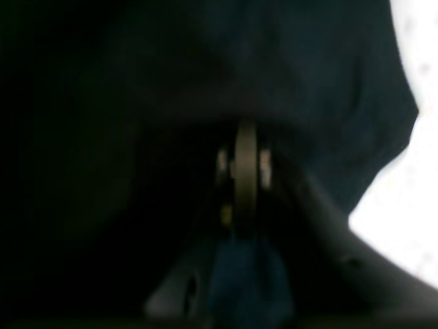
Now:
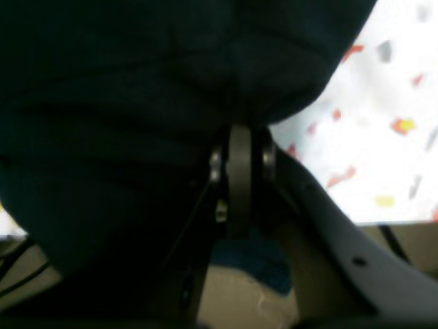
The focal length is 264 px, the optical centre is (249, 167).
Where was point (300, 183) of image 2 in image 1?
on the gripper
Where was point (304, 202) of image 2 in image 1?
on the gripper
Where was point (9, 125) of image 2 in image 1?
out of view
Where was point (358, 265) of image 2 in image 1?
on the gripper
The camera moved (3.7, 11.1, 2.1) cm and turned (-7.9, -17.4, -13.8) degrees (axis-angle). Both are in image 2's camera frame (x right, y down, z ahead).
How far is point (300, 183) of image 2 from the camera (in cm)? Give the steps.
Match in image 1: it moves with the camera, so can't triangulate
Estimated depth ≈ 8.3 cm
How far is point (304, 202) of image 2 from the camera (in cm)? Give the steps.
Match in image 1: it moves with the camera, so can't triangulate
Estimated depth ≈ 7.5 cm
